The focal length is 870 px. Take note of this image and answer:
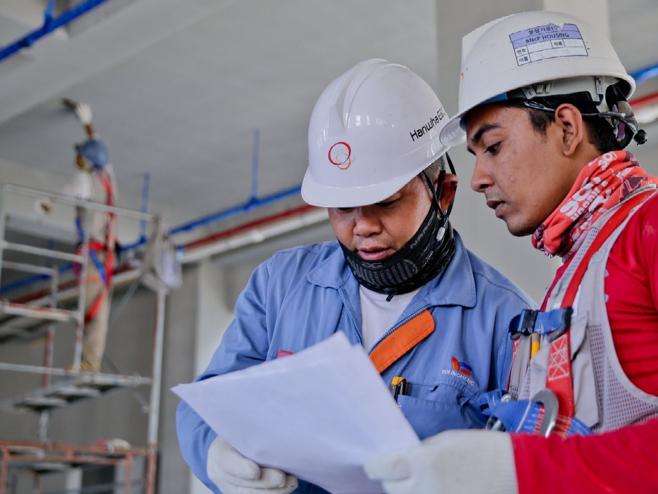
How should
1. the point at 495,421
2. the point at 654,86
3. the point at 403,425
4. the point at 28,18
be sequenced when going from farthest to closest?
1. the point at 654,86
2. the point at 28,18
3. the point at 495,421
4. the point at 403,425

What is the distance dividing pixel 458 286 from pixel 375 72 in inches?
24.6

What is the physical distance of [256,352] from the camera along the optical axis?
225 centimetres

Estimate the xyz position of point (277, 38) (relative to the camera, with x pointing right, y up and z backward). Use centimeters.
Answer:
(-45, 183, -769)

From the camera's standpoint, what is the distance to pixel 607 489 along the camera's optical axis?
118cm

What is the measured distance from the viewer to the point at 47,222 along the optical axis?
35.1 feet

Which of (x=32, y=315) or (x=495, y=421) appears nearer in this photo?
(x=495, y=421)

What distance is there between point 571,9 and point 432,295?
219cm

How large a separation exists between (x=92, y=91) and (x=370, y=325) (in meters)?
7.10

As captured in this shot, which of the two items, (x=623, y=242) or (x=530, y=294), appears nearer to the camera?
(x=623, y=242)

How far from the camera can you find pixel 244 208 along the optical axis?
10064mm

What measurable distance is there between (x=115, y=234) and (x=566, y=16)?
7.40 meters

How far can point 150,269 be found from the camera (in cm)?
832

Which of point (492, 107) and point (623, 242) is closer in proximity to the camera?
point (623, 242)

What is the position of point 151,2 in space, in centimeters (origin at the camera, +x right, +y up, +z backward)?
(-124, 171, -617)

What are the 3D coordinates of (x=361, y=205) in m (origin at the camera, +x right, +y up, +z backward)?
(0.09, 0.11, -2.28)

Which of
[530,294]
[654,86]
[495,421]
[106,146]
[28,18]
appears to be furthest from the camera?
[106,146]

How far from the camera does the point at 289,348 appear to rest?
2238 millimetres

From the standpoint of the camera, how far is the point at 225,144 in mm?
9823

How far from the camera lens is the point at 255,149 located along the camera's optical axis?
989 centimetres

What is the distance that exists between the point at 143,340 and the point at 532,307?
11.6 meters

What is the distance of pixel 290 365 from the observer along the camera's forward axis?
4.22 ft

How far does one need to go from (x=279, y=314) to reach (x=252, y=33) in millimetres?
5729
